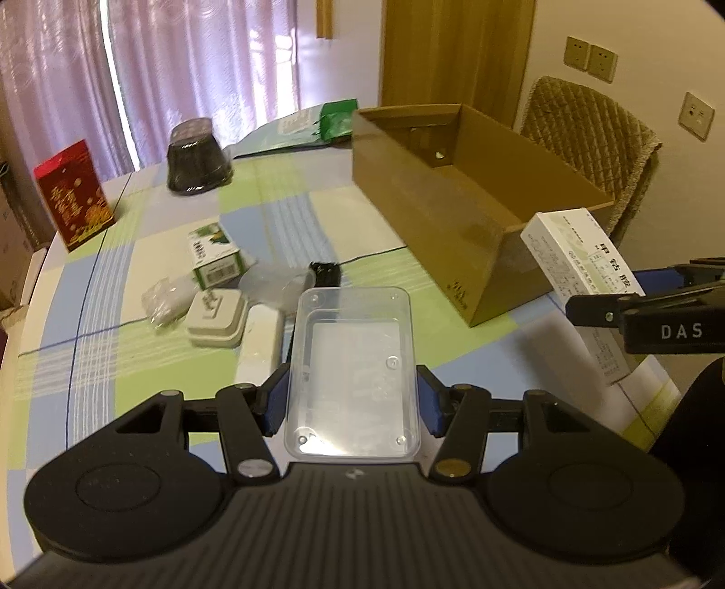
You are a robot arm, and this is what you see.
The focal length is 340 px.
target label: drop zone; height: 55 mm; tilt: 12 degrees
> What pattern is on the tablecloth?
It has a checked pattern in pale blue, green and cream with thin dark lines.
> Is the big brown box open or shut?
Open at the top
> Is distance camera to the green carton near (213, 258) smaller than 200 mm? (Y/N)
N.
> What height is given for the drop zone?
55 mm
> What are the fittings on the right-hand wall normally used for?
They look like power outlets, used for plugging in electrical devices.
